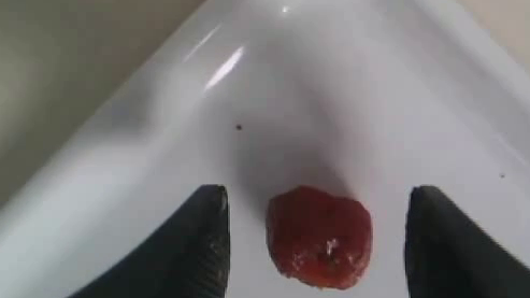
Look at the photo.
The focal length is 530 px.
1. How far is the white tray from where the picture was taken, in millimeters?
I'd say 142 mm.
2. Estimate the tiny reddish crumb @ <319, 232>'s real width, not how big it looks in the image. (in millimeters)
It measures about 27 mm.
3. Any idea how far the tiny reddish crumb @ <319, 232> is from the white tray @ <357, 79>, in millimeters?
Close to 41 mm.
